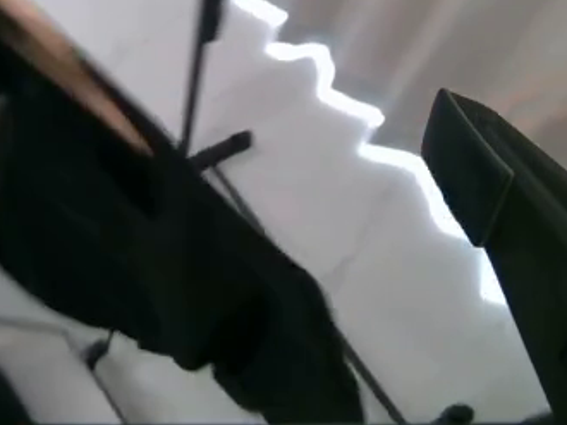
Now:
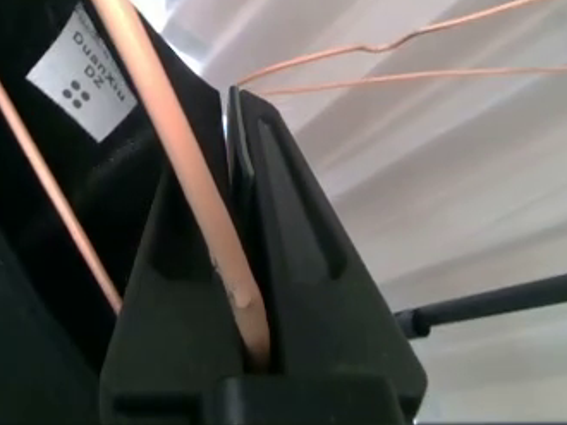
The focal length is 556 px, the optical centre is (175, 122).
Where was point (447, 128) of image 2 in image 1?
out of view
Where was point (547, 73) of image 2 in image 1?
out of view
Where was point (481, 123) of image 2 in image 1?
out of view
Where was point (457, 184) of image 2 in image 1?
out of view
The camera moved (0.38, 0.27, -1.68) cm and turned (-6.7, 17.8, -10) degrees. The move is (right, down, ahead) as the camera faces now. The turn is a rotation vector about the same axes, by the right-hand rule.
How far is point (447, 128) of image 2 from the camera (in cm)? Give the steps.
Same point in image 1: out of view, so can't triangulate
Depth: about 91.5 cm
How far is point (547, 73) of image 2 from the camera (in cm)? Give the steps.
Same point in image 1: out of view, so can't triangulate
Depth: about 77.4 cm
